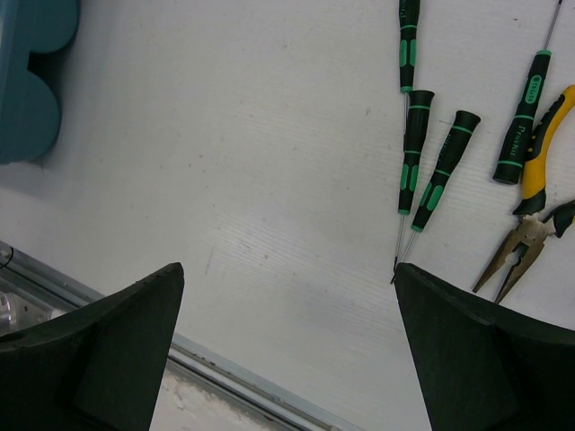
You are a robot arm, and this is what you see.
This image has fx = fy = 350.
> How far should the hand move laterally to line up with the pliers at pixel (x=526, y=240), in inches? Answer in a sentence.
For the fingers to line up with the pliers at pixel (x=526, y=240), the hand should shift 6.8 inches right.
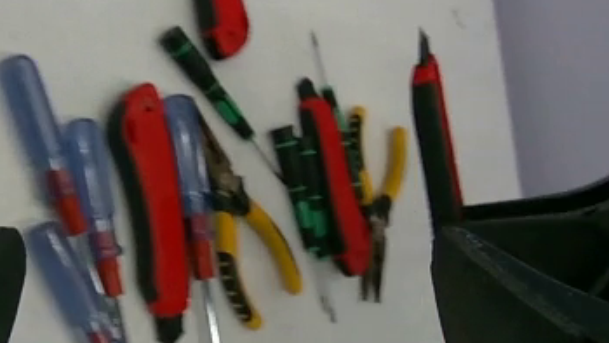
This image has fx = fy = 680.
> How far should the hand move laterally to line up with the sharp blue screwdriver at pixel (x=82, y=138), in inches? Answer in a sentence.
For the fingers to line up with the sharp blue screwdriver at pixel (x=82, y=138), the hand should shift 3.5 inches left.
